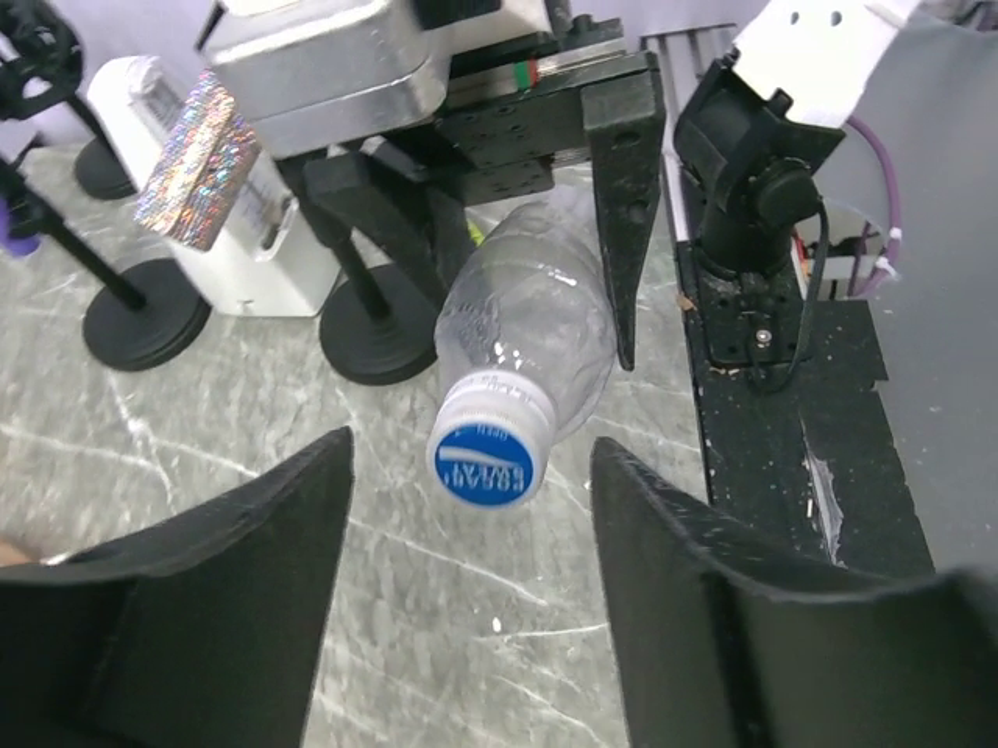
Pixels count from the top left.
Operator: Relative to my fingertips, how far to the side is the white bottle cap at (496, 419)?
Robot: 6 millimeters right
